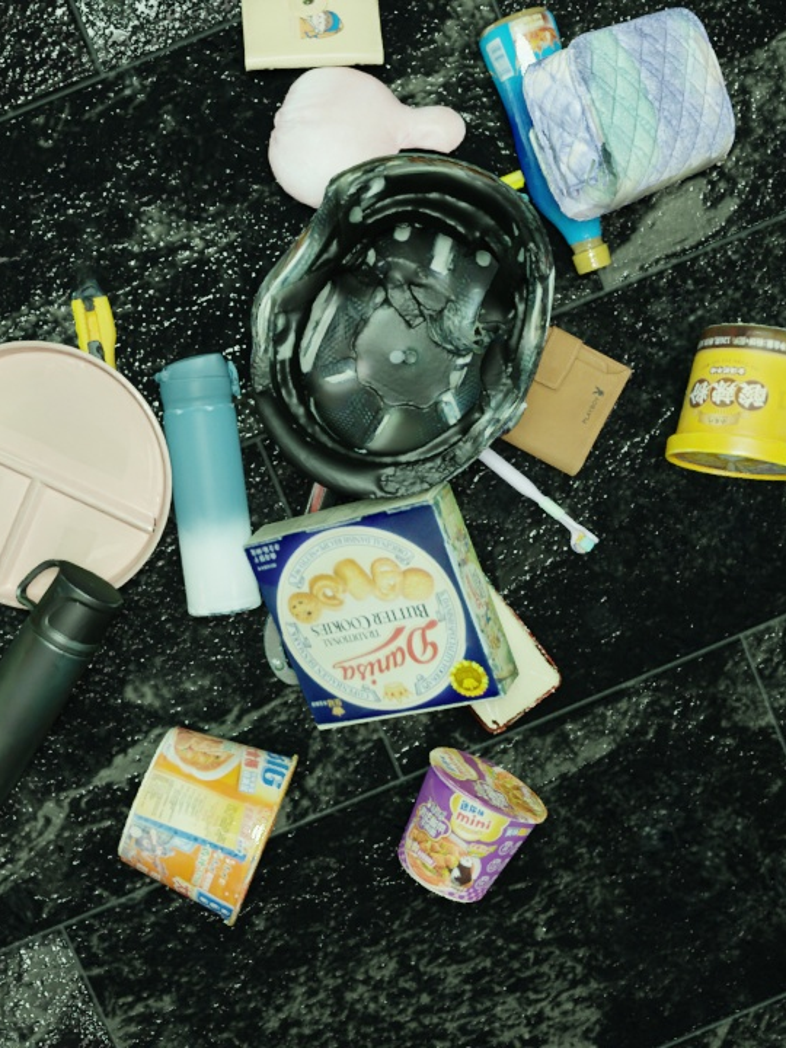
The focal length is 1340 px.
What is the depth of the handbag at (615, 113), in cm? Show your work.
Edge pixels: (532, 145), (722, 76)
Actual span across the view ≈ 16.4 cm
Span in pixels = √((722 - 532)² + (145 - 76)²) = 202 px
Depth = focal length × actual span / span in pixels = 1340 × 16.4 / 202 = 108.8 cm
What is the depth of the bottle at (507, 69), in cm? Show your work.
Edge pixels: (510, 15), (591, 272)
Actual span across the view ≈ 22.8 cm
Span in pixels = √((591 - 510)² + (272 - 15)²) = 269 px
Depth = focal length × actual span / span in pixels = 1340 × 22.8 / 269 = 113.6 cm
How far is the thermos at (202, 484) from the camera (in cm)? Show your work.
Edge pixels: (195, 355), (230, 615)
Actual span across the view ≈ 22.4 cm
Span in pixels = √((230 - 195)² + (615 - 355)²) = 262 px
Depth = focal length × actual span / span in pixels = 1340 × 22.4 / 262 = 114.6 cm
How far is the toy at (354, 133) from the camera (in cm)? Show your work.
Edge pixels: (278, 183), (455, 111)
Actual span across the view ≈ 16.1 cm
Span in pixels = √((455 - 278)² + (183 - 111)²) = 191 px
Depth = focal length × actual span / span in pixels = 1340 × 16.1 / 191 = 113.0 cm
